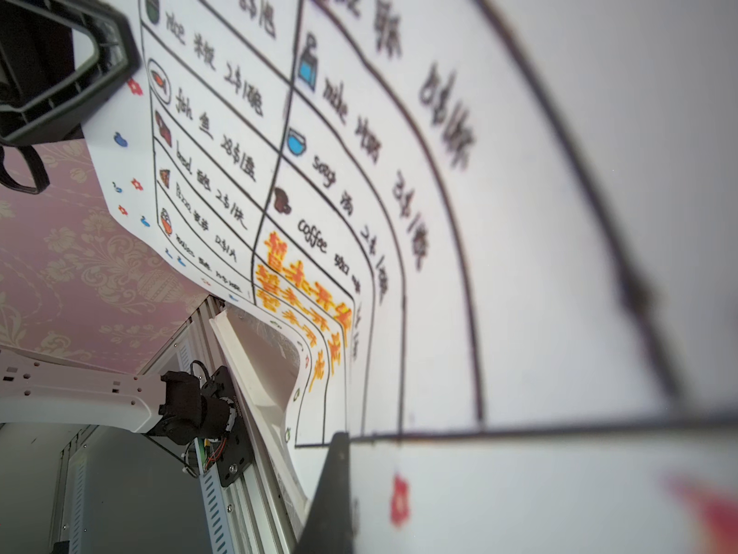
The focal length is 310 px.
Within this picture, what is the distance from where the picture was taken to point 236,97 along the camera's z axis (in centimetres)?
9.5

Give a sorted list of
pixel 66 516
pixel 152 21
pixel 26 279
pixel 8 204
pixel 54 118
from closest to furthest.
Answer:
pixel 152 21
pixel 54 118
pixel 8 204
pixel 26 279
pixel 66 516

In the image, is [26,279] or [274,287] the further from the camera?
[26,279]

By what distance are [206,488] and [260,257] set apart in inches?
22.51

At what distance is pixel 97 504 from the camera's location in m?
0.635

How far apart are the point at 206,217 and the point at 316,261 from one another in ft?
0.220

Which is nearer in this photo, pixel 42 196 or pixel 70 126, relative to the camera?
pixel 70 126

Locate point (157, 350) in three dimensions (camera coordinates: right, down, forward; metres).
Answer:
(-0.548, 0.177, 0.764)

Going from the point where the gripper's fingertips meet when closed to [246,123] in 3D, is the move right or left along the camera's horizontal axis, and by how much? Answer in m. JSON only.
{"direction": "left", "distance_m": 0.034}

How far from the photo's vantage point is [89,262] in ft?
1.896

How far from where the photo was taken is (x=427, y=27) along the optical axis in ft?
0.158

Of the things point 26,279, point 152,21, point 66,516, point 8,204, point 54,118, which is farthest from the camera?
point 66,516

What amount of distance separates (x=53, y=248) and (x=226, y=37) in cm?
70.6

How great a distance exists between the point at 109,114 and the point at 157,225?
0.184 ft

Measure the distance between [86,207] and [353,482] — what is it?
2.330 feet

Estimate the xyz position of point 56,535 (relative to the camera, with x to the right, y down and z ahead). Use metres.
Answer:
(-0.704, 0.541, 0.653)

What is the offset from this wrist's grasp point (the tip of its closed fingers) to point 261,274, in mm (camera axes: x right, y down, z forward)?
(-45, -50, 50)

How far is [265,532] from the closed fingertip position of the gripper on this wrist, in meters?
0.482

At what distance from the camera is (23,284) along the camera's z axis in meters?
0.533

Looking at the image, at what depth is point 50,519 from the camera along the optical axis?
2.270 feet

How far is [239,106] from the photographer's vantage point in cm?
9.7

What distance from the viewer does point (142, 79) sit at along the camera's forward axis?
0.114 metres

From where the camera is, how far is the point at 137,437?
2.190ft

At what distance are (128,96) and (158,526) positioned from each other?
27.66 inches

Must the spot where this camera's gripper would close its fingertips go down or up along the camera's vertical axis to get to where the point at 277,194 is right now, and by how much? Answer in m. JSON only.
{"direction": "up", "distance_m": 0.077}

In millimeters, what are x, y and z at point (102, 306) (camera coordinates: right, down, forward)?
(-583, 60, 635)

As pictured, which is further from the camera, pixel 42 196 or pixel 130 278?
pixel 130 278
